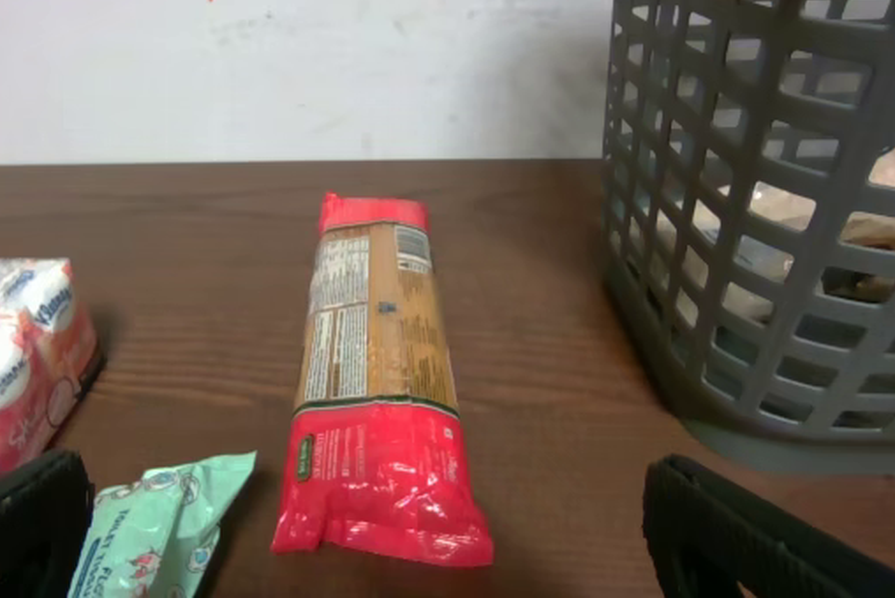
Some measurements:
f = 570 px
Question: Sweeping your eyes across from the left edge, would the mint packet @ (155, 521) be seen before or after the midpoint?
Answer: before

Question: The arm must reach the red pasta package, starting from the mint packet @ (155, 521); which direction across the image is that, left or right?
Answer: right

